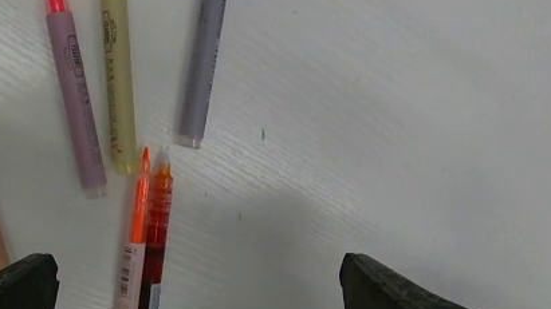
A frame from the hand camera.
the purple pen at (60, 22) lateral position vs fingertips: left by 59 millimetres
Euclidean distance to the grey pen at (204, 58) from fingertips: 122 millimetres
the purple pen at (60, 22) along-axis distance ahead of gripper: 114 millimetres
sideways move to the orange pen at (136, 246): left by 33 millimetres
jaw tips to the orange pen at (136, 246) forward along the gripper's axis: 60 millimetres
